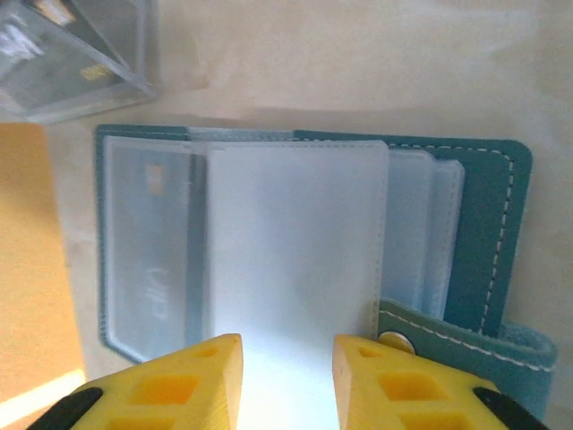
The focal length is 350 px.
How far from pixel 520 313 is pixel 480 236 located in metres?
0.021

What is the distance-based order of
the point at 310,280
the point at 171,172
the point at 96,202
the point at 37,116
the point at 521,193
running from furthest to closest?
the point at 37,116 > the point at 96,202 > the point at 171,172 > the point at 310,280 > the point at 521,193

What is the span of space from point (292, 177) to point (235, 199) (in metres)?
0.022

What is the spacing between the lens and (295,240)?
0.097 meters

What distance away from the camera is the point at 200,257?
119 millimetres

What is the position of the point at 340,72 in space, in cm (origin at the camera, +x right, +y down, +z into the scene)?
(1.5, -4.0, 9.7)

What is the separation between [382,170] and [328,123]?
0.085 ft

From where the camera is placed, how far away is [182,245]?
0.124 meters

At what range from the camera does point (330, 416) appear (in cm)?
9.8

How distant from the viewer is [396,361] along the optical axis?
7.4 centimetres

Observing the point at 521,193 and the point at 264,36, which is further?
the point at 264,36

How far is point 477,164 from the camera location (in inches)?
3.02

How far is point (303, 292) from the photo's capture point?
0.322 feet

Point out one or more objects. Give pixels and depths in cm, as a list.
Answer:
- translucent sleeve page (296, 242): 9.7 cm

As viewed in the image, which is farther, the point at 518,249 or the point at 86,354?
the point at 86,354

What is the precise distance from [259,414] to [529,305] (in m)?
0.084

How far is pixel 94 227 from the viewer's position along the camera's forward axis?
0.566 feet

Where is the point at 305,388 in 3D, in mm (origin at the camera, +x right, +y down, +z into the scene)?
(6, 49, 102)
